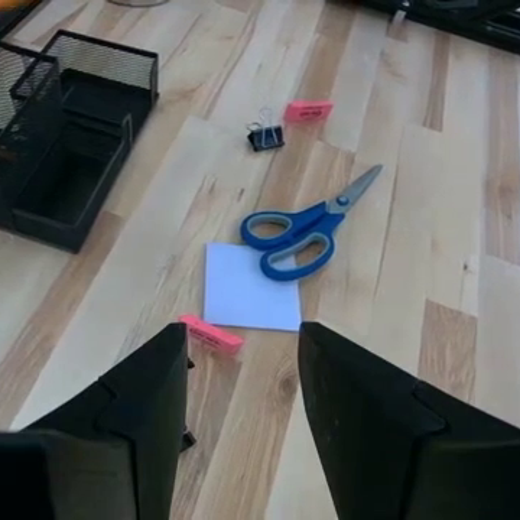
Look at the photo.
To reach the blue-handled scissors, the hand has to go right.
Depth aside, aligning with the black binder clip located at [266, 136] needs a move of 5 centimetres to the right and 2 centimetres up.
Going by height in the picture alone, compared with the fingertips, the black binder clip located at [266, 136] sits higher.
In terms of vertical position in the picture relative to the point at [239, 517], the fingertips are further up.
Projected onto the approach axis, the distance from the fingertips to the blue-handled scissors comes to 30 centimetres.
